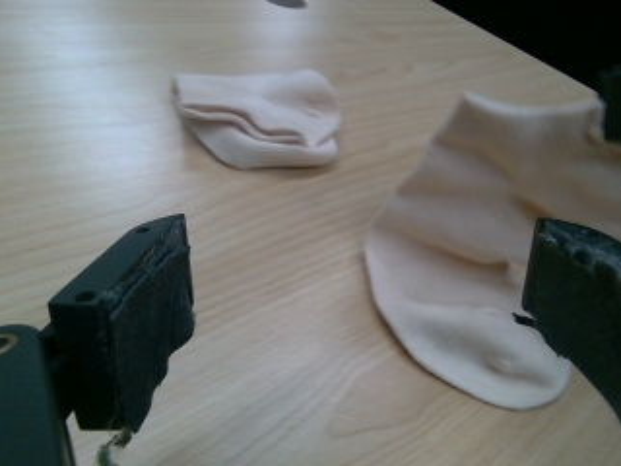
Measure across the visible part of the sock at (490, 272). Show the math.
True span ≈ 11.3 cm
Edges: (425, 368), (602, 108)
Span in the image = sqrt((602 - 425)^2 + (368 - 108)^2) = 315 px
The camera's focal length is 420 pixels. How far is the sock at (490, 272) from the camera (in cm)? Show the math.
Distance = focal length * true span / span in the image = 420 * 11.3 / 315 = 15.1 cm
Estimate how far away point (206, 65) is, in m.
0.308
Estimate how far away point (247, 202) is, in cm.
21.2
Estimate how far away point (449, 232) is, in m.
0.192
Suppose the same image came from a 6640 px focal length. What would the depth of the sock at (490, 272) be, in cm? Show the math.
Distance = focal length * true span / span in the image = 6640 * 11.3 / 315 = 238.2 cm
